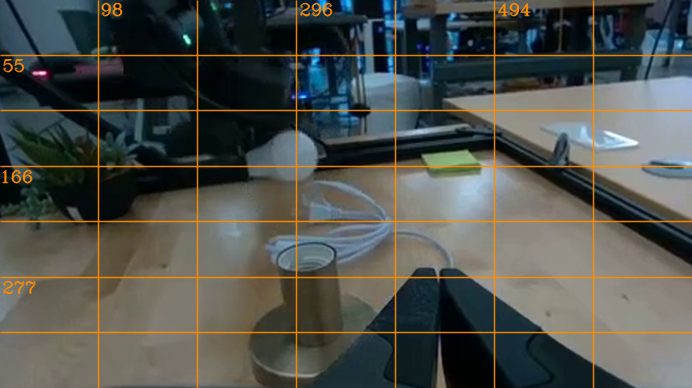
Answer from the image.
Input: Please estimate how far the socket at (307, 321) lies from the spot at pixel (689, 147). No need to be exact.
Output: Approximately 70 cm
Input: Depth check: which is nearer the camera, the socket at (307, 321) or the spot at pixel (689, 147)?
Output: The socket at (307, 321)
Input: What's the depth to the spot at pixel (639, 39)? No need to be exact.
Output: Approximately 252 cm
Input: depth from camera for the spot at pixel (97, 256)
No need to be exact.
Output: Approximately 55 cm
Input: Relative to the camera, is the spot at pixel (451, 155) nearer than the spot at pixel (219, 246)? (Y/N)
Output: N
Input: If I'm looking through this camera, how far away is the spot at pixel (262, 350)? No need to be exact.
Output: Approximately 34 cm
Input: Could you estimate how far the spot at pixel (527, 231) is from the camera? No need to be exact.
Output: Approximately 51 cm
